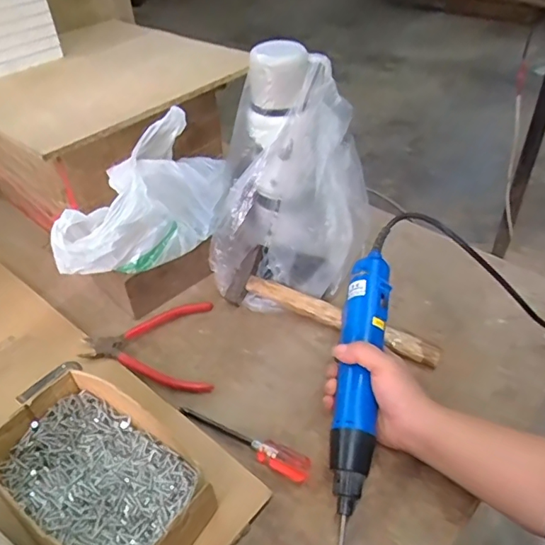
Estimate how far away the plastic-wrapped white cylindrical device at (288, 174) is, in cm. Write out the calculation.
Opposite edges: (321, 53), (272, 311)
Actual span across the view ≈ 28.6 cm
Span in the image = √((321 - 272)² + (311 - 53)²) = 263 px
Focal length ≈ 500 px
Distance = focal length · actual span / span in the image = 500 · 28.6 / 263 = 54.4 cm
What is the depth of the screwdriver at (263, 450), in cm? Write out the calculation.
Opposite edges: (178, 408), (309, 473)
Actual span across the view ≈ 13.2 cm
Span in the image = √((309 - 178)² + (473 - 408)²) = 146 px
Distance = focal length · actual span / span in the image = 500 · 13.2 / 146 = 45.2 cm
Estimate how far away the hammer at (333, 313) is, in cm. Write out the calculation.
Opposite edges: (245, 258), (436, 365)
Actual span across the view ≈ 24.4 cm
Span in the image = √((436 - 245)² + (365 - 258)²) = 219 px
Distance = focal length · actual span / span in the image = 500 · 24.4 / 219 = 55.7 cm
